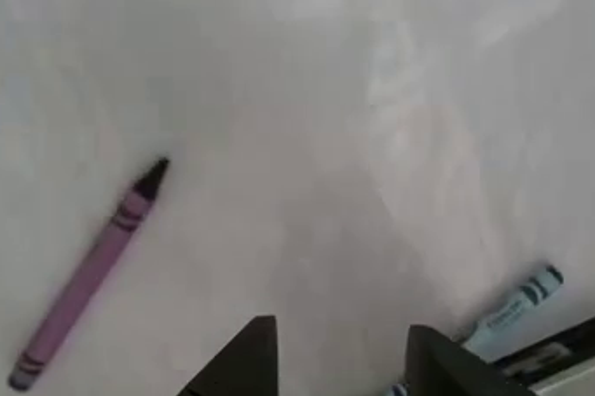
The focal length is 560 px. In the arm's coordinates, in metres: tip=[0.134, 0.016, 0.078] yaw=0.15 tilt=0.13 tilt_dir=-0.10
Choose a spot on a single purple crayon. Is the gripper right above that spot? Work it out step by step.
Single purple crayon: at (89, 273)
Where the gripper would land: (291, 217)
Error right in the picture ≈ -0.065 m
Error up in the picture ≈ -0.014 m
Picture right, in the arm's axes = (cos(yaw), sin(yaw)) = (cos(0.15), sin(0.15)) = (0.989, 0.149)
Picture up, in the arm's axes = (-sin(yaw), cos(yaw)) = (-0.149, 0.989)
Move = error right × picture right + error up × picture up = -0.065 × (0.989, 0.149) + (-0.014) × (-0.149, 0.989) = (-0.062, -0.024) m
New position = tip + move = (0.134, 0.016) + (-0.062, -0.024) = (0.072, -0.008) m
Distance to move = √((-0.062)² + (-0.024)²) = 0.066 m
Lined up (within 0.02 m)? 0.066 ≥ 0.02, so no
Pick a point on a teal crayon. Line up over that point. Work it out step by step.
Teal crayon: at (494, 314)
Where the gripper would land: (291, 217)
Error right in the picture ≈ 0.078 m
Error up in the picture ≈ -0.043 m
Picture right, in the arm's axes = (cos(yaw), sin(yaw)) = (cos(0.15), sin(0.15)) = (0.989, 0.149)
Picture up, in the arm's axes = (-sin(yaw), cos(yaw)) = (-0.149, 0.989)
Move = error right × picture right + error up × picture up = 0.078 × (0.989, 0.149) + (-0.043) × (-0.149, 0.989) = (0.084, -0.031) m
New position = tip + move = (0.134, 0.016) + (0.084, -0.031) = (0.218, -0.015) m
Distance to move = √(0.084² + (-0.031)²) = 0.090 m
Lined up already (within 0.02 m)? 0.090 ≥ 0.02, so no
